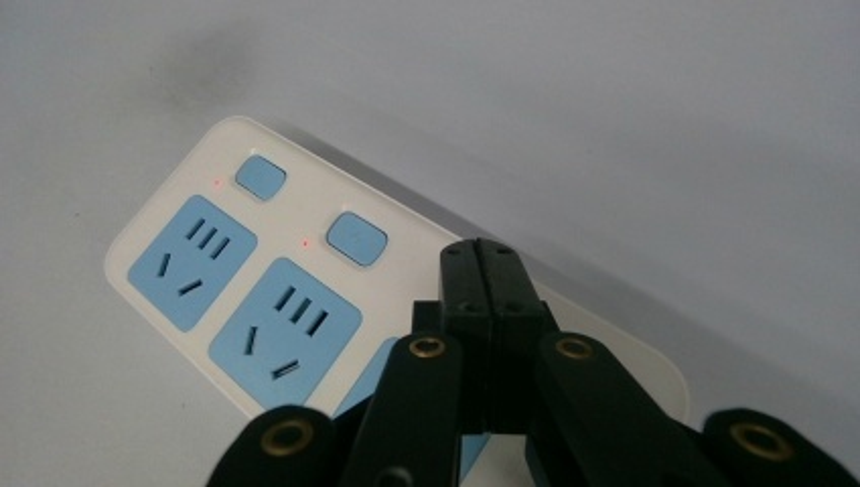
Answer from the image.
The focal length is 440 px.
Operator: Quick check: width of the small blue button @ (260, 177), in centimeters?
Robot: 1.1 centimeters
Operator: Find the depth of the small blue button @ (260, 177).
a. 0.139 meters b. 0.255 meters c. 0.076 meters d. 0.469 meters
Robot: a
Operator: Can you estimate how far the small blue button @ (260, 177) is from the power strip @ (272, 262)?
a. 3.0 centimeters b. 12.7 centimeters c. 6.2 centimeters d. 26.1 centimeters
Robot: a
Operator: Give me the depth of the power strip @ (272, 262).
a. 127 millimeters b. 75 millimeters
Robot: a
